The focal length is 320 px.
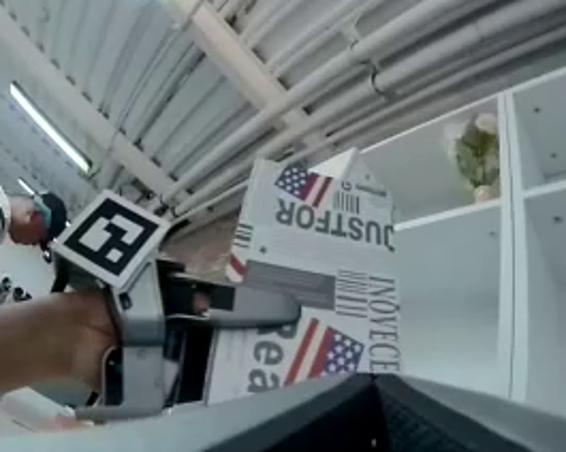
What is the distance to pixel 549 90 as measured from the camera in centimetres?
45.8

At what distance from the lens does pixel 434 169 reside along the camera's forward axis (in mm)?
767

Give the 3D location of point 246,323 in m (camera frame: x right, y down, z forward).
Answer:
(-0.030, 0.076, 0.257)

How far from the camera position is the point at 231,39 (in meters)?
1.915

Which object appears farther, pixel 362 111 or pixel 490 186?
pixel 362 111

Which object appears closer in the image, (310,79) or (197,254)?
(310,79)

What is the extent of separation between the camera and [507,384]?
0.783 feet

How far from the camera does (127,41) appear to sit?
2460 millimetres

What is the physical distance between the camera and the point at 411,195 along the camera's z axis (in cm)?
87.6

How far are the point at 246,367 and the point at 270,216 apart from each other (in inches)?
5.59

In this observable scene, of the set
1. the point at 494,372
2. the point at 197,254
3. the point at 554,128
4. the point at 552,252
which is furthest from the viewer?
the point at 197,254

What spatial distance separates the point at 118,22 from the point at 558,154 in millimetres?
3047

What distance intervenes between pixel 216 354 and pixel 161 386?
49mm

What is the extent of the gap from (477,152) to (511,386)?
0.463 metres

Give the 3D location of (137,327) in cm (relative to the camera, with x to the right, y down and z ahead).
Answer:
(-9.9, 6.7, 21.7)

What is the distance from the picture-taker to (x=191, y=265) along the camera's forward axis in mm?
2733

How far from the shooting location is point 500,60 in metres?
0.974

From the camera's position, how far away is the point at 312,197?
340mm

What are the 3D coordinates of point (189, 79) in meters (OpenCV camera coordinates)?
(-0.789, -1.142, 2.503)

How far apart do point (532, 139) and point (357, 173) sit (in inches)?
17.90

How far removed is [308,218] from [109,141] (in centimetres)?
394.4

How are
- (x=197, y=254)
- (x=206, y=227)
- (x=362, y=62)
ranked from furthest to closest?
(x=206, y=227) > (x=197, y=254) > (x=362, y=62)

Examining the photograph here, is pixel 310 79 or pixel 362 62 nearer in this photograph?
pixel 362 62
